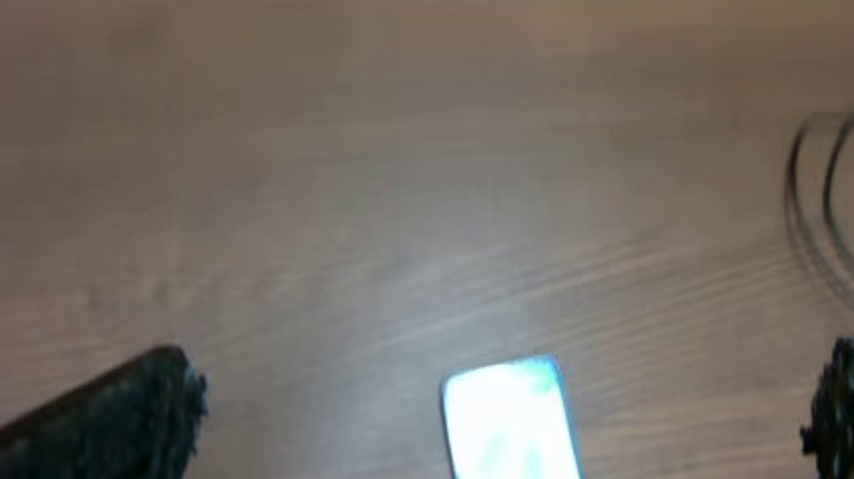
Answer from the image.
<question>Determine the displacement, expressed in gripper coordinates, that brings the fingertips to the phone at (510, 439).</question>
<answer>Left: 0.5 cm, then down: 25.4 cm, then forward: 20.4 cm</answer>
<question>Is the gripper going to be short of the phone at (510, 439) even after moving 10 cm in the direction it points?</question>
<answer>Yep</answer>
